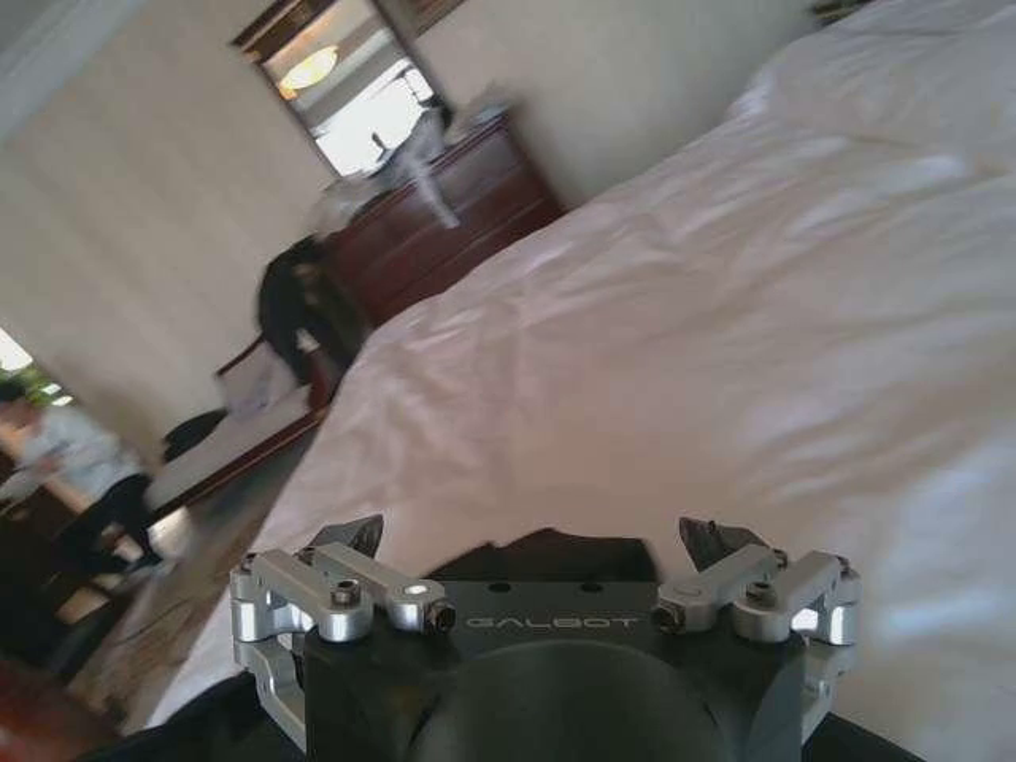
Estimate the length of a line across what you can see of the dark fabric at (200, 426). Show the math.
Real size: about 44.5 cm
Endpoints: (164, 449), (226, 411)
Size in pixels = sqrt((226 - 164)^2 + (449 - 411)^2) = 73 px
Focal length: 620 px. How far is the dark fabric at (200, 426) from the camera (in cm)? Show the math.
Distance from the camera = focal length * real size / size in pixels = 620 * 44.5 / 73 = 377.9 cm
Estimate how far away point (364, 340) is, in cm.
326.7
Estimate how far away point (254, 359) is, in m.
3.745
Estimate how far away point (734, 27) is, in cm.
301.2
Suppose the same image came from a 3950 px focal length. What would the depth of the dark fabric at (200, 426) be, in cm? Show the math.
Distance from the camera = focal length * real size / size in pixels = 3950 * 44.5 / 73 = 2407.9 cm
